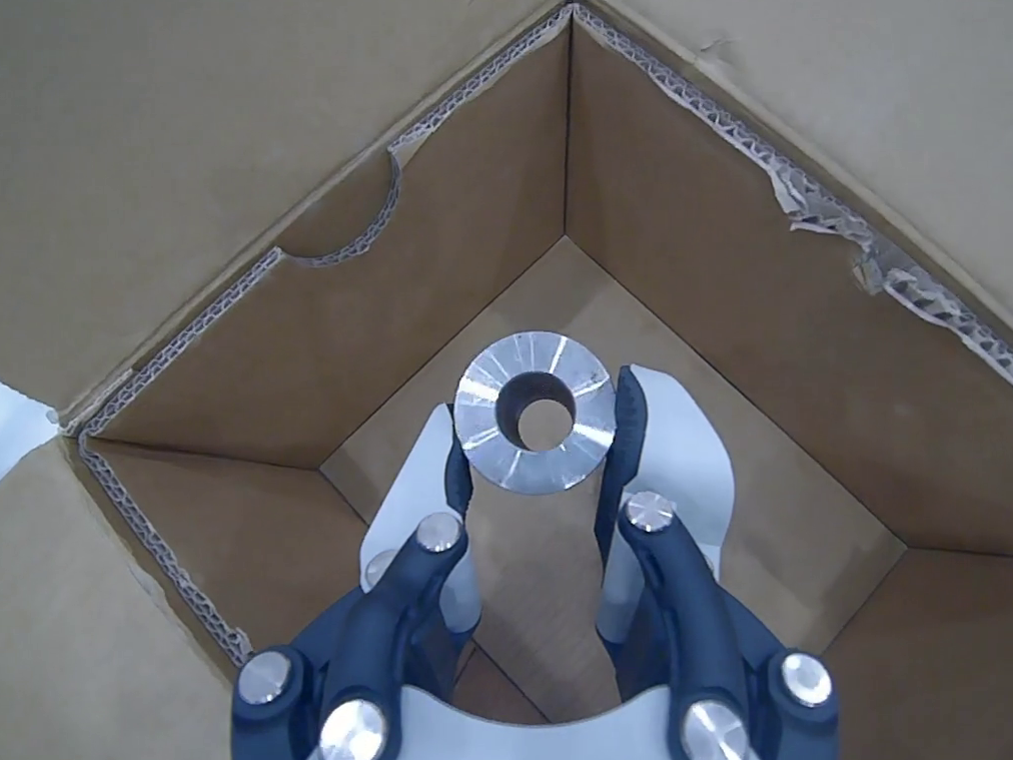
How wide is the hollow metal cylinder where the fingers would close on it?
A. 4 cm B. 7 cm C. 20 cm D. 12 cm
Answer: A.
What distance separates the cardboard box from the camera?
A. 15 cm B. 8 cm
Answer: A.
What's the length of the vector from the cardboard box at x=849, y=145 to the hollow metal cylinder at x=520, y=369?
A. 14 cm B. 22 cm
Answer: A.
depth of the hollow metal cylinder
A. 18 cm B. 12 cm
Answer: B.
